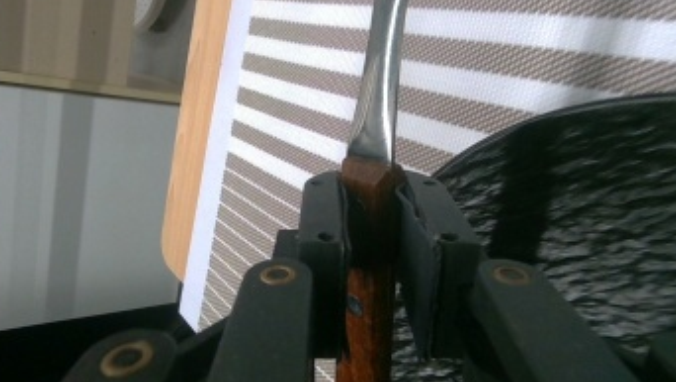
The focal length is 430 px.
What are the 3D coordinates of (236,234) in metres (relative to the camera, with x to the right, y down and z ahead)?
(-0.069, 0.030, 0.291)

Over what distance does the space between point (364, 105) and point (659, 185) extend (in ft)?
0.275

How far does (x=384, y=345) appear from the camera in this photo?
0.336 ft

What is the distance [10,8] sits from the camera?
0.995 meters

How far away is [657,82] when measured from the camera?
13.1 centimetres

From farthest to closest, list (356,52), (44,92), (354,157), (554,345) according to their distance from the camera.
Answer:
(44,92), (356,52), (354,157), (554,345)

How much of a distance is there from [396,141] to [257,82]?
117 millimetres

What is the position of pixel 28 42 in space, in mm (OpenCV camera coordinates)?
(-770, -369, 1034)

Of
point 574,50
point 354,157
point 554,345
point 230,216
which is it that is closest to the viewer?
point 554,345

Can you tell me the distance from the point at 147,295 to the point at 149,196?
0.329 m

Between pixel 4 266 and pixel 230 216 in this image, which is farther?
pixel 4 266

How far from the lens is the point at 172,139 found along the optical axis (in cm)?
131.5

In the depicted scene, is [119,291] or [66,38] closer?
[66,38]

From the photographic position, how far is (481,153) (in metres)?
0.147

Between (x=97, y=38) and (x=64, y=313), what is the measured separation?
795 mm

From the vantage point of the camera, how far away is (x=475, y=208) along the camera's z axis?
0.502 feet

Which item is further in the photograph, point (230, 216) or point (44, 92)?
point (44, 92)

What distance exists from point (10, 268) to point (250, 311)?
1380mm

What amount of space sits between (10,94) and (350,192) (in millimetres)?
1247

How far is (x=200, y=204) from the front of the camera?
324 mm

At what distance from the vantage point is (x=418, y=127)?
190mm

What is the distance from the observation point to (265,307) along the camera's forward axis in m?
0.064

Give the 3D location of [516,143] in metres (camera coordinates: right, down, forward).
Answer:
(0.057, -0.015, 0.139)
